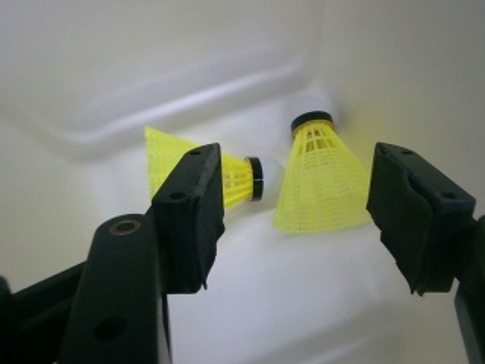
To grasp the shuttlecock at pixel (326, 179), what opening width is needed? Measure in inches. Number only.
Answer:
1.6
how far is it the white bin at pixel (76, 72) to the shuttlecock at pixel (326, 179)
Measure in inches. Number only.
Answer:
6.0
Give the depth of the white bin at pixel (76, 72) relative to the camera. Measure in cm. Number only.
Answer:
18.6
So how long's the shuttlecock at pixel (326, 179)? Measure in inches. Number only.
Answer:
2.9
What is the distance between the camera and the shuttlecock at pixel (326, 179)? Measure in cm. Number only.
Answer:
17.0
